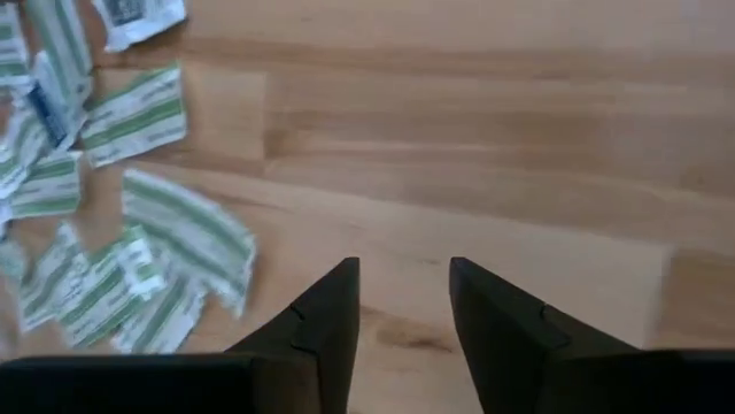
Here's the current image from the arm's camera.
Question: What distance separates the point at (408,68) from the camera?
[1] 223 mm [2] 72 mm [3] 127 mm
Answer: [3]

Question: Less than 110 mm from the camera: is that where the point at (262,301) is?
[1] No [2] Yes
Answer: [1]

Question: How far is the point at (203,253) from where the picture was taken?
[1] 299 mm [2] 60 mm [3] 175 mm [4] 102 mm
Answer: [3]

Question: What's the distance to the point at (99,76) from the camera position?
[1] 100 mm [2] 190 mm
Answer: [2]

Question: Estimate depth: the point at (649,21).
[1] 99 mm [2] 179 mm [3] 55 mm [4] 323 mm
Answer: [1]

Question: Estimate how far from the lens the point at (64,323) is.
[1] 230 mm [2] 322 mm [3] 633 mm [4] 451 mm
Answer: [1]

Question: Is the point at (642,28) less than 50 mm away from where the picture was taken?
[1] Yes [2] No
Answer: [2]

